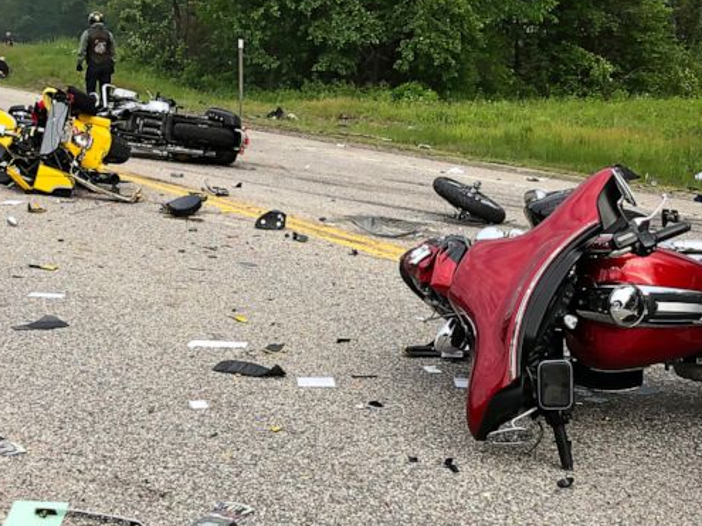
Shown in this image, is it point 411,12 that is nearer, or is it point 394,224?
point 394,224

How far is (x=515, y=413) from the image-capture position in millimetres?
3787

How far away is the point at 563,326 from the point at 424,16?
2519 cm

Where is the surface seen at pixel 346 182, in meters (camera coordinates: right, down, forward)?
(-0.05, -1.00, 12.13)

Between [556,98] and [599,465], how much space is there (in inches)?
1118

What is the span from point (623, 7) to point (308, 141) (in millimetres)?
22045

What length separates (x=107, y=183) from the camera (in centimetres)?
1007

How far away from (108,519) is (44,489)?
14.5 inches

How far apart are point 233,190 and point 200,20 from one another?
72.3 ft

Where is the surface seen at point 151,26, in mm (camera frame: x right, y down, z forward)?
(-6926, -8226, 34441)

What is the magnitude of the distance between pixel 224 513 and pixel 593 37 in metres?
35.4

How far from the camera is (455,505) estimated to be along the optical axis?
3486 mm

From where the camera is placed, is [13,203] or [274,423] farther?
[13,203]

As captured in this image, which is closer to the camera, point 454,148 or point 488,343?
point 488,343

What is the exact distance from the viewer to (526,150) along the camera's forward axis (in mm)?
15519

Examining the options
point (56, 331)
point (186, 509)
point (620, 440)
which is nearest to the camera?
point (186, 509)

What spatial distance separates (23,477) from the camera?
3.68 metres

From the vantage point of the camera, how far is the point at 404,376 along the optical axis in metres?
4.96

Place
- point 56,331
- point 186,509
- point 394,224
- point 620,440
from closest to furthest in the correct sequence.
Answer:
point 186,509, point 620,440, point 56,331, point 394,224

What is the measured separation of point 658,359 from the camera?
403 cm

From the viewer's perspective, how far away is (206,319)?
19.4 feet

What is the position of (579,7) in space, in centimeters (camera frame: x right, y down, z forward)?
(815, -911, 3478)

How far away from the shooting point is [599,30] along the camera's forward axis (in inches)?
1395
